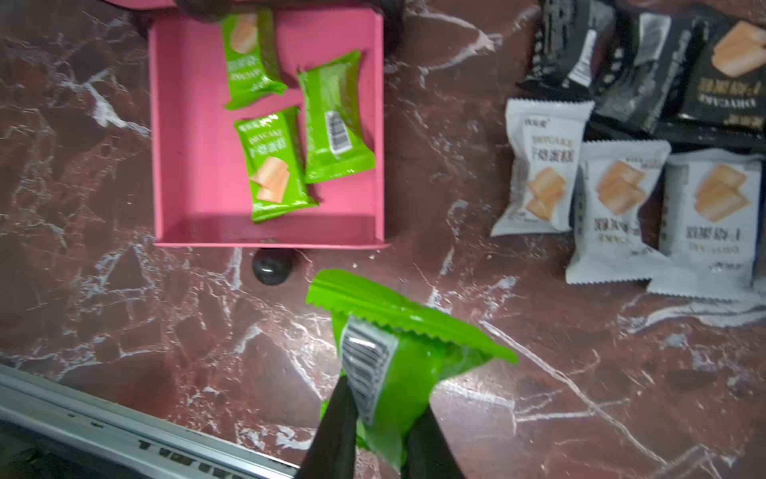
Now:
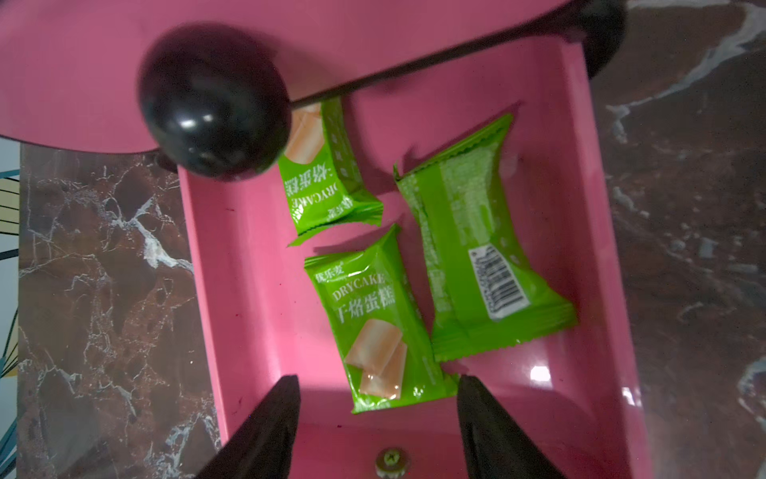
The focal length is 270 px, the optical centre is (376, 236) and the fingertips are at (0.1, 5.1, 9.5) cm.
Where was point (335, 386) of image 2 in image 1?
[242, 212]
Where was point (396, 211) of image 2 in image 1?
[295, 100]
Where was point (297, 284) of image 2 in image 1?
[225, 136]
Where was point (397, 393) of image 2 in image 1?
[280, 200]
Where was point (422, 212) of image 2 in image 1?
[306, 92]
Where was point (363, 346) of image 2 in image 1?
[263, 172]
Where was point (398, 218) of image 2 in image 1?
[296, 104]
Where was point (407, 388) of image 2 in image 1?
[286, 198]
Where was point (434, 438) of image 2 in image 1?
[299, 232]
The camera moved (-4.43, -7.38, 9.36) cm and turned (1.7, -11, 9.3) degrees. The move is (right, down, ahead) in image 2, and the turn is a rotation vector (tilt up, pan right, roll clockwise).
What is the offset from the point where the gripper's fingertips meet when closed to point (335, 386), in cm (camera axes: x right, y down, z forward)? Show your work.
Same point in image 1: (242, 212)
Lens distortion: small, but non-square pixels can throw off triangulation
Depth by eye ≈ 14.8 cm
Right of the camera ≈ -2.2 cm
Down from the camera ≈ 7.7 cm
From the fingertips = (right, down, depth) - fingertips = (-2.2, 7.7, 14.8) - (0.1, 5.1, 9.5) = (-2.3, 2.6, 5.3) cm
Between the fingers? no
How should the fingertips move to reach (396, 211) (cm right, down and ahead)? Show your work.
Same point in image 1: (295, 100)
Lens distortion: small, but non-square pixels can throw off triangulation
Depth by eye ≈ 13.1 cm
Right of the camera = (x - centre x) · depth / focal length = (396 - 376) · 13.1 / 270 = 1.0 cm
Down from the camera = (y - centre y) · depth / focal length = (211 - 236) · 13.1 / 270 = -1.2 cm
From the fingertips = (right, down, depth) - fingertips = (1.0, -1.2, 13.1) - (0.1, 5.1, 9.5) = (0.9, -6.3, 3.6) cm
Between the fingers? no
